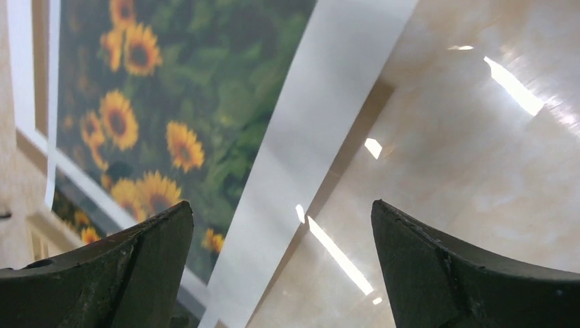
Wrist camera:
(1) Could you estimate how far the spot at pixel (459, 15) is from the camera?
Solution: 14 centimeters
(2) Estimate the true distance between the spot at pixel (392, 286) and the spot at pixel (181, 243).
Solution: 9 centimeters
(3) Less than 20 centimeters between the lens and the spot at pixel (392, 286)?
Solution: yes
